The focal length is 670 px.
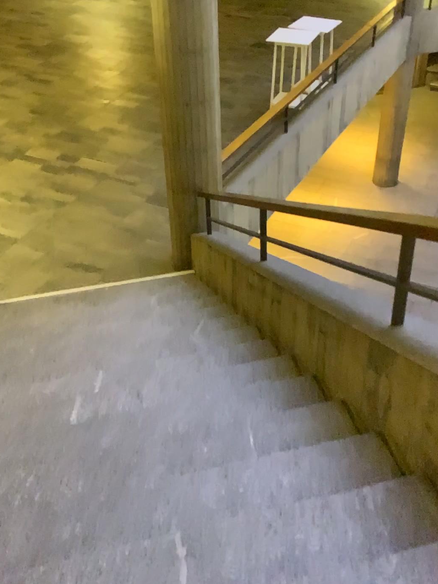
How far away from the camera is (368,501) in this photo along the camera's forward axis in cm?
210

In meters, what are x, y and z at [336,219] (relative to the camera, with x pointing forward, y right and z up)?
(2.57, 0.46, 0.28)

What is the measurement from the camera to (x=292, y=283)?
11.1ft

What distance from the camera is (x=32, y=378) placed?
3.83 m

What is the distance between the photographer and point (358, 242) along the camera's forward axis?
8.95 ft

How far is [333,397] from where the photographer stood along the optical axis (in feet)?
9.65

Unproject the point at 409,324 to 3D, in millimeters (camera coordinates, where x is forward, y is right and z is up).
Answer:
(2361, 677, -115)

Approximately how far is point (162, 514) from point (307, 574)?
0.58 meters

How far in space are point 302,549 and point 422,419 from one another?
56 cm

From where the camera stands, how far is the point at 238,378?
11.1 ft

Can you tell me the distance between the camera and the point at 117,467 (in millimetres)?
2584

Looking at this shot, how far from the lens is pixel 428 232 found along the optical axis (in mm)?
1982

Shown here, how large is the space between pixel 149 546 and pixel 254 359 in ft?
5.68

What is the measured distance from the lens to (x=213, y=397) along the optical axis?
3.18 meters

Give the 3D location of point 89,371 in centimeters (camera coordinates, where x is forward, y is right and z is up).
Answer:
(381, -72, -45)
